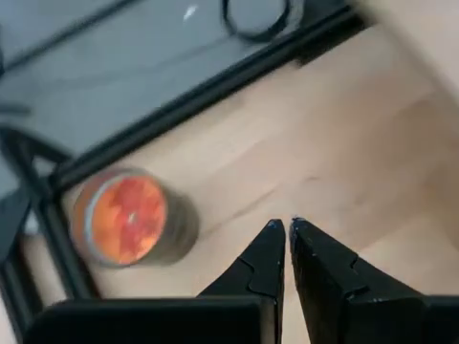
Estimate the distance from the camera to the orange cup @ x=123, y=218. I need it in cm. Approximately 22.5 centimeters.
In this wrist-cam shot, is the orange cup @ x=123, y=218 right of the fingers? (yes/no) No.
